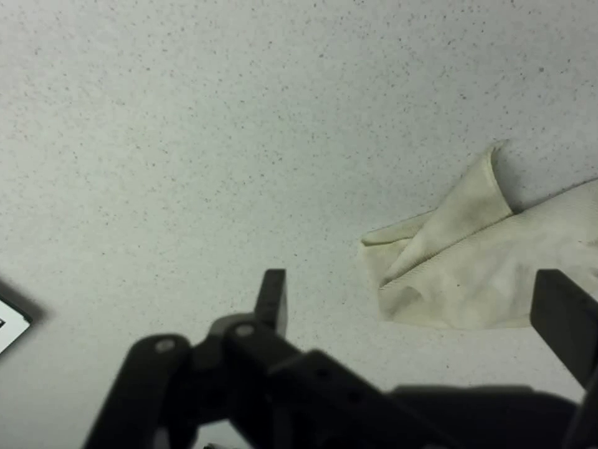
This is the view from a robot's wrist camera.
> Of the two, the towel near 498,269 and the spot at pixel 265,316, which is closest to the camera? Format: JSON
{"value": "spot at pixel 265,316"}
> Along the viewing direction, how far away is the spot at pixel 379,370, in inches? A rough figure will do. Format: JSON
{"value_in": 19}
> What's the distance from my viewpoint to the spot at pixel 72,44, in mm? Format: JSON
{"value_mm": 323}
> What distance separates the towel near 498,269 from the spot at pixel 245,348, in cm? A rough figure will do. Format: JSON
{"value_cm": 33}
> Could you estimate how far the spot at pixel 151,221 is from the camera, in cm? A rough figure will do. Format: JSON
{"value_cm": 40}
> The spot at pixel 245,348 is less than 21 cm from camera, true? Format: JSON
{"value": true}
